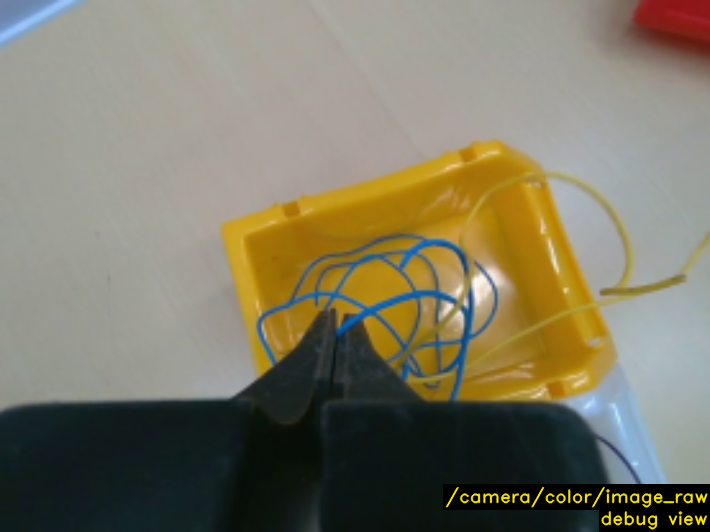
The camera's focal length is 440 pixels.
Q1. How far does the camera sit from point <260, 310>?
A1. 0.198 m.

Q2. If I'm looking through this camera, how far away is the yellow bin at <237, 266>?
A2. It's about 0.200 m away.

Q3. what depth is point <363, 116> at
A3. Roughly 0.296 m from the viewpoint.

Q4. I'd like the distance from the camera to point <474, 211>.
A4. That's 0.269 m.

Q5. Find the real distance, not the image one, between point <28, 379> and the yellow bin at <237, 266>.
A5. 0.182 m

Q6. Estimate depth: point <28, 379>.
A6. Maybe 0.270 m.

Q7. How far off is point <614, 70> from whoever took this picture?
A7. It's roughly 0.296 m from the lens.

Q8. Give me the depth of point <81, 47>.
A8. About 0.312 m from the camera.

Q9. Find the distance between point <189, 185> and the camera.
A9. Estimated at 0.290 m.

